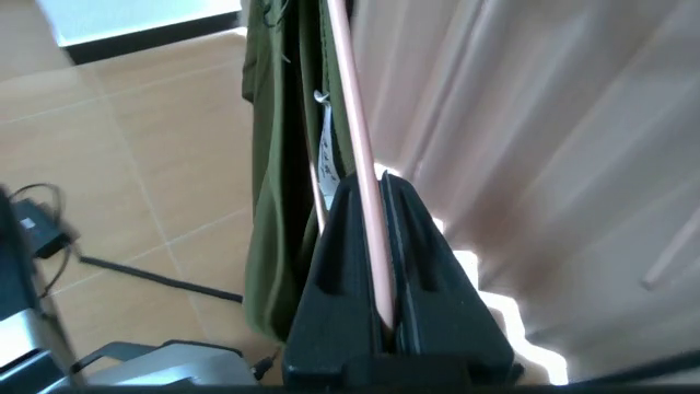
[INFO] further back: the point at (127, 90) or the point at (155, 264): the point at (127, 90)
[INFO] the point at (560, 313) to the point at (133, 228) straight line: 1337 millimetres
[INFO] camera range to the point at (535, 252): 950 millimetres
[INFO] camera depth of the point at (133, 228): 1176 millimetres
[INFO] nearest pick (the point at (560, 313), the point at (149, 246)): the point at (560, 313)
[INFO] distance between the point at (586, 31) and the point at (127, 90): 1635 millimetres
